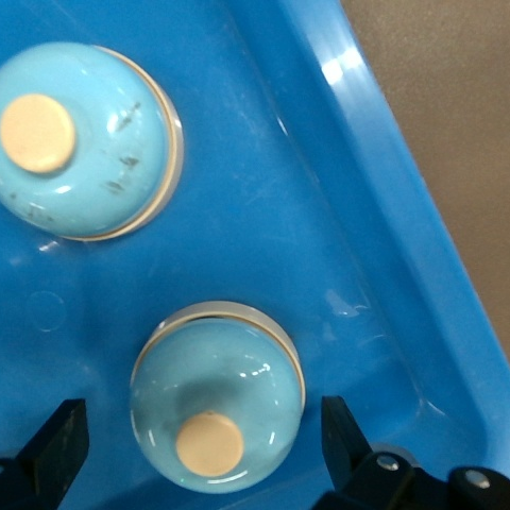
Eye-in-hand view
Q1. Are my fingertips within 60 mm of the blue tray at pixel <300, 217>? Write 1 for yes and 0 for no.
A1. 0

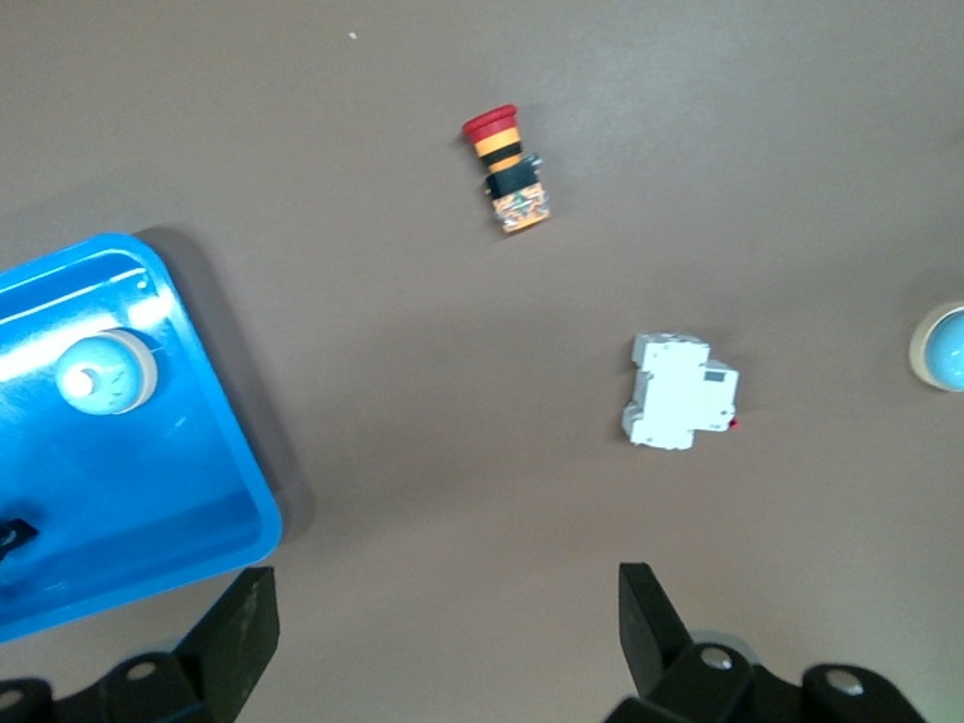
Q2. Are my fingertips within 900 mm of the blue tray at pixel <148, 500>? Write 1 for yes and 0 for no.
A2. 1

